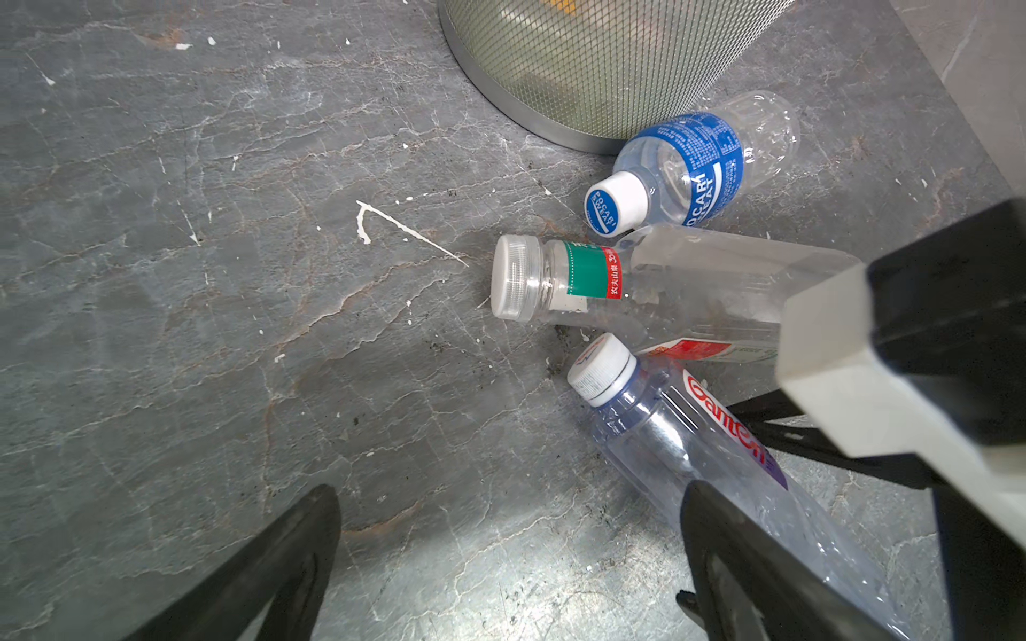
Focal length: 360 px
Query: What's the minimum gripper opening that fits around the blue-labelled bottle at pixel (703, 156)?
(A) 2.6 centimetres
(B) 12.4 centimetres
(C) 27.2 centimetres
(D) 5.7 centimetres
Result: (D)
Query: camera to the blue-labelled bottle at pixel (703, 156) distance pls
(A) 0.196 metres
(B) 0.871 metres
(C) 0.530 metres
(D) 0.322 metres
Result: (A)
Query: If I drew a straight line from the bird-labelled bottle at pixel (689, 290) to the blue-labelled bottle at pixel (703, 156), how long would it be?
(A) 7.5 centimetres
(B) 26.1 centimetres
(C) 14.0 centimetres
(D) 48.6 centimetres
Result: (A)
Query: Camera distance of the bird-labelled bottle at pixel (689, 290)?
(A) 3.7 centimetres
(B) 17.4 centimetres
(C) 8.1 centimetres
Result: (B)
